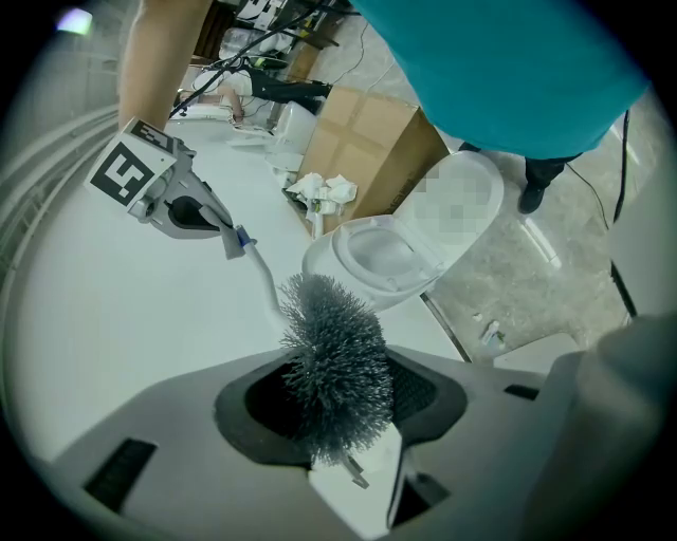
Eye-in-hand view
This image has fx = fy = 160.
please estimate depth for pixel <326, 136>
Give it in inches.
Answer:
Roughly 28.2 inches.
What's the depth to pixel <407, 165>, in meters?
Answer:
0.581 meters or so.
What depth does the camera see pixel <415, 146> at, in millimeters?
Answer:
I'd say 511 millimeters.
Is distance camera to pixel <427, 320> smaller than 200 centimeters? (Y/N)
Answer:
Y
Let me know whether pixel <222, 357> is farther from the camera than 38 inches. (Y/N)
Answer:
N
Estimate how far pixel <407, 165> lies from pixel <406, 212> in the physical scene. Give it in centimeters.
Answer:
Straight line: 22.2 centimeters.
